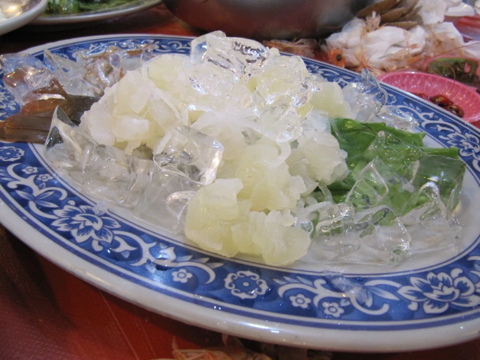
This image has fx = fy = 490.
Measured point to point, the green leafy vegetable at column 394, row 166 and the clear ice chunk at column 230, row 53 are 0.121 meters apart.
The distance between the camera and the green leafy vegetable at column 394, row 166 comes out to 0.284 meters.
The distance from the camera to the point at column 235, row 223 is 0.232 meters.
